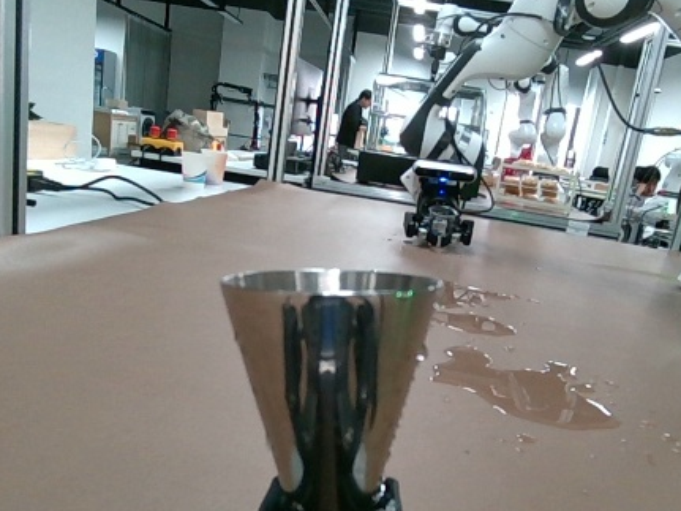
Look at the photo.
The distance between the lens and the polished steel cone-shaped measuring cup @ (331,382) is 11.4 centimetres.
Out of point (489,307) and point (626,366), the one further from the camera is point (489,307).
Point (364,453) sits 12.0 centimetres from the camera.
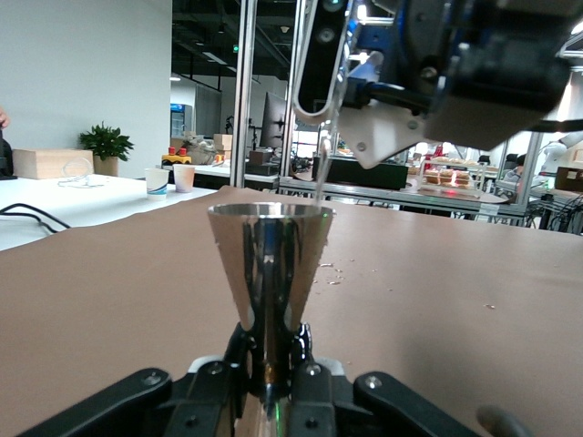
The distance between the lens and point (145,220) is 73.3 centimetres.
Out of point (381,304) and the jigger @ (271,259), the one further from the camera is point (381,304).
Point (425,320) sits 42.0 centimetres from the camera.
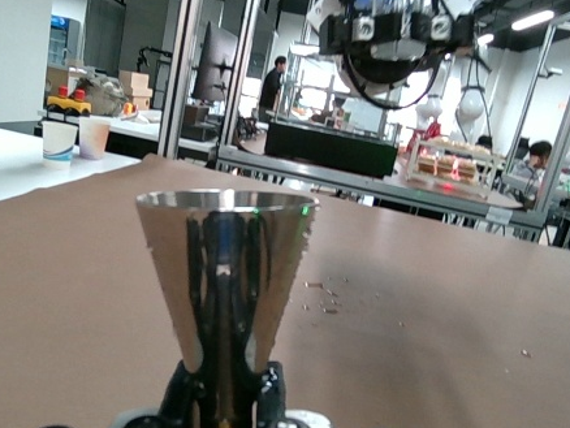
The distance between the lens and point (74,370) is 34.0 centimetres.
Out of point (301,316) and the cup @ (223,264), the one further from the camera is point (301,316).
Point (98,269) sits 51.6 centimetres from the camera.
